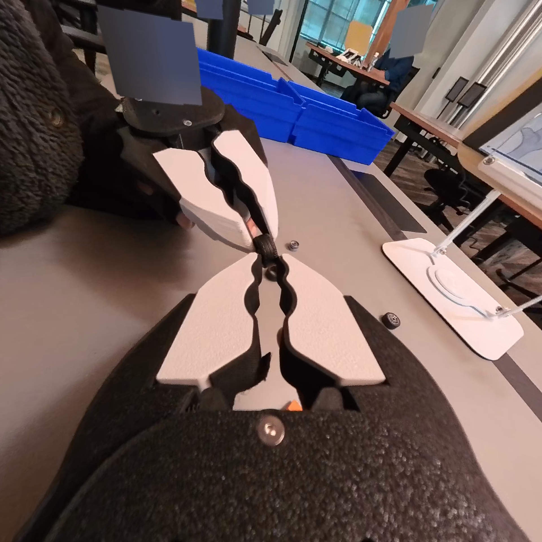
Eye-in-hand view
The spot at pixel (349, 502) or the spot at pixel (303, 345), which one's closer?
The spot at pixel (349, 502)
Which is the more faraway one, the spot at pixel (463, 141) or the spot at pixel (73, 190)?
The spot at pixel (463, 141)
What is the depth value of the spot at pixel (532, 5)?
316.6 cm
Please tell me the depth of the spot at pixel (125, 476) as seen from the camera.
4.3 cm
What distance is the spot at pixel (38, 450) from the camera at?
13.8 cm
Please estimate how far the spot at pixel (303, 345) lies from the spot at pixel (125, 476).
5.1 cm
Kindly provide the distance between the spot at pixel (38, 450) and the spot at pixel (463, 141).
58.2 cm
